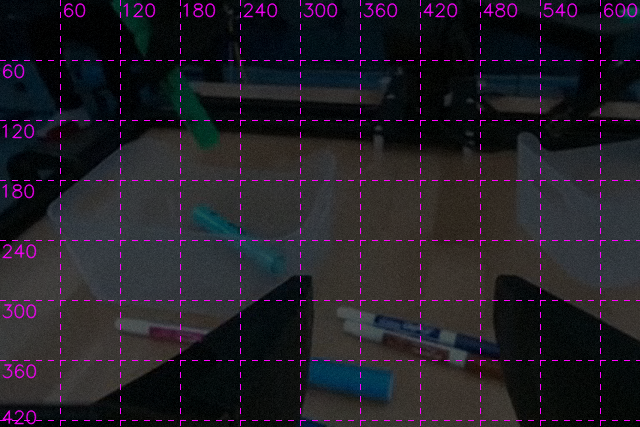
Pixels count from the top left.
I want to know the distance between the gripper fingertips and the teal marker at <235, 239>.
Roughly 27.0 cm.
